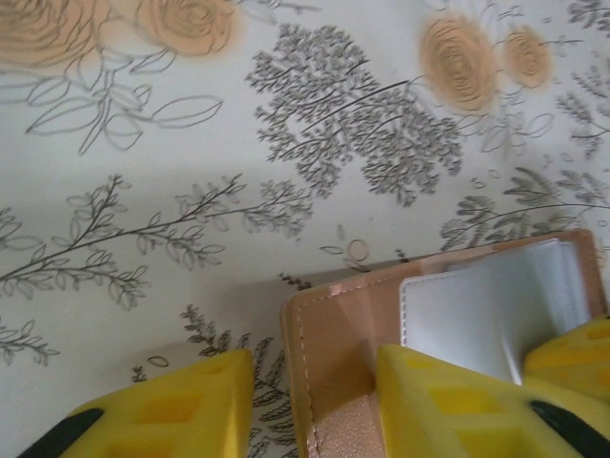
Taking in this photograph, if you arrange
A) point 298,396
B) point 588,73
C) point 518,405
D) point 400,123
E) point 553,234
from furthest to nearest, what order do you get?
1. point 588,73
2. point 553,234
3. point 400,123
4. point 298,396
5. point 518,405

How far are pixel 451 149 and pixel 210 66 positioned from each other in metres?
0.09

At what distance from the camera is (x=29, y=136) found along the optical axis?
0.305 feet

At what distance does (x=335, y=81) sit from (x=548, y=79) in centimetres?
11.3

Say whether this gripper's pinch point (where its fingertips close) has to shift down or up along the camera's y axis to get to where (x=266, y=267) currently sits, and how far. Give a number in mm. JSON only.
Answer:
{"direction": "up", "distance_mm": 23}

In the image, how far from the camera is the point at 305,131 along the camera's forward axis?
0.12 m

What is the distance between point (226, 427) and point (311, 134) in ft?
0.29

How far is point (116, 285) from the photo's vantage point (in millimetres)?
97

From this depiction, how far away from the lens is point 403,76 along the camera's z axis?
140mm

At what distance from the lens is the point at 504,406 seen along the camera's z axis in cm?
6.2

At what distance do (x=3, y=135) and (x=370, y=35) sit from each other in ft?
0.39

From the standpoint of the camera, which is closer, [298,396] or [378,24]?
[298,396]

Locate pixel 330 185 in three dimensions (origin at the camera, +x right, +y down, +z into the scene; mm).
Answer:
(7, -15, 123)

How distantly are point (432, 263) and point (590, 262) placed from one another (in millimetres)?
89

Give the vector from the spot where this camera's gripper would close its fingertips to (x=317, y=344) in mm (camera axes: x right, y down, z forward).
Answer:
(1, 0, 18)

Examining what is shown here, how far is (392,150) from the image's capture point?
134 millimetres

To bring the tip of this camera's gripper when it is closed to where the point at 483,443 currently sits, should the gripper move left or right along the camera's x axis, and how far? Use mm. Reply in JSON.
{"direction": "right", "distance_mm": 26}

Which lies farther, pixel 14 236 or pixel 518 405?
pixel 14 236

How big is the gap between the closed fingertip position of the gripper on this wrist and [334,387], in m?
0.02

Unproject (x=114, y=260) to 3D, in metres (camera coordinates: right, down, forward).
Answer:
(-0.051, 0.008, 0.097)

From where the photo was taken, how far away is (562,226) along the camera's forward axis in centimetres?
16.4

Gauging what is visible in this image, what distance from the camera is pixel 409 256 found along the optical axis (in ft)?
0.43

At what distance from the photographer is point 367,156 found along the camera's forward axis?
0.13 metres

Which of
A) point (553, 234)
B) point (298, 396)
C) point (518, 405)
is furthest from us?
point (553, 234)

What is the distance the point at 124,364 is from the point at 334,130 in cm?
9.4

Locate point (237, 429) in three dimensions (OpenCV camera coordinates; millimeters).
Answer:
(-15, 42, 77)

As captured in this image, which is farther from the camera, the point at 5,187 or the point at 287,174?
the point at 287,174
